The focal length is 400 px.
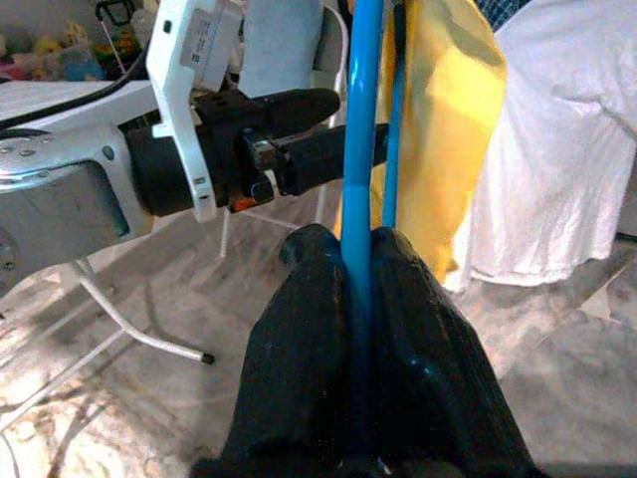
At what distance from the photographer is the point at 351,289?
0.076 meters

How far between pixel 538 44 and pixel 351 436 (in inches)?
31.16

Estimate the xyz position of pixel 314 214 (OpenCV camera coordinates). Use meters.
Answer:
(-0.006, -0.072, 1.524)

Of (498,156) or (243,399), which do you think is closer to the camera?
(243,399)

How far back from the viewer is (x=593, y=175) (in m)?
0.789

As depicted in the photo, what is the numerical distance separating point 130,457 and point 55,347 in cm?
51.0

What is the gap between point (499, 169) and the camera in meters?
0.772

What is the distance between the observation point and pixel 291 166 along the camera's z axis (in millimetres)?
180

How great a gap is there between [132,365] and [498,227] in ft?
3.252

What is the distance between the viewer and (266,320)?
69 mm

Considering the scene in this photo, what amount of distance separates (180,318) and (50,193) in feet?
3.652

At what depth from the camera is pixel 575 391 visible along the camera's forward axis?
0.837m

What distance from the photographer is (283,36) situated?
1.092 meters

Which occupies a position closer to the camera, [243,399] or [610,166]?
[243,399]

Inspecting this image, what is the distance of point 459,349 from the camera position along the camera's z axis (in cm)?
6.2

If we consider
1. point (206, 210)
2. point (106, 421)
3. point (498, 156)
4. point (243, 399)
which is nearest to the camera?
point (243, 399)

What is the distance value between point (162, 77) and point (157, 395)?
3.341 ft

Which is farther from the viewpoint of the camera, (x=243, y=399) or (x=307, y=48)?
(x=307, y=48)

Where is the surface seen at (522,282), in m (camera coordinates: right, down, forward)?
(0.477, 0.112, 0.921)

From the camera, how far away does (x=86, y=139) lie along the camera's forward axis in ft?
0.585

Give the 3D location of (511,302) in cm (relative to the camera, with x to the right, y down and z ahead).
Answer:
(50.7, 17.8, 103.4)

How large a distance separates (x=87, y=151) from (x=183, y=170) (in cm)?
4.0

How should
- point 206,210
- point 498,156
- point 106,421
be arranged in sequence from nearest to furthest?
point 206,210, point 498,156, point 106,421
